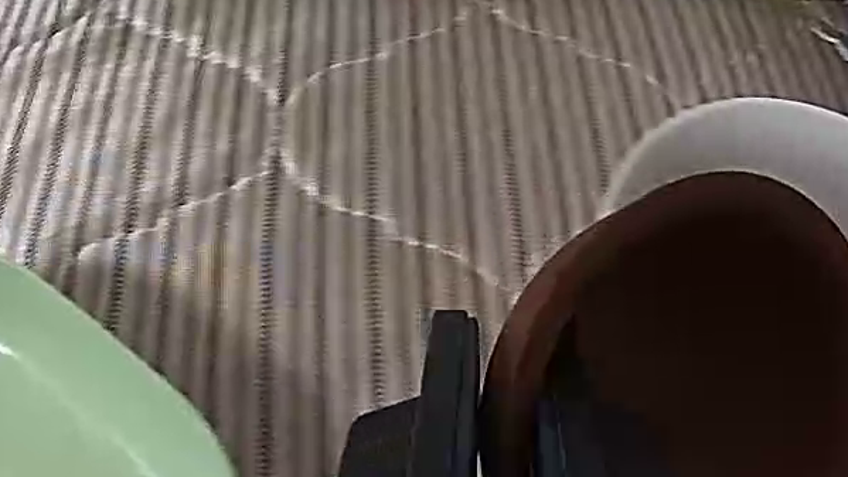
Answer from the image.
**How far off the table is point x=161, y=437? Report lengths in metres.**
0.035

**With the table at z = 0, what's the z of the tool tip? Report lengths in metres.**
0.115

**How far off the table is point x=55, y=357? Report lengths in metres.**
0.027

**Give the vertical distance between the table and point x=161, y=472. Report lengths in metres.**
0.027

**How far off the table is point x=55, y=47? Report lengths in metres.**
0.000

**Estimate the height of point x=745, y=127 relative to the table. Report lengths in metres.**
0.053

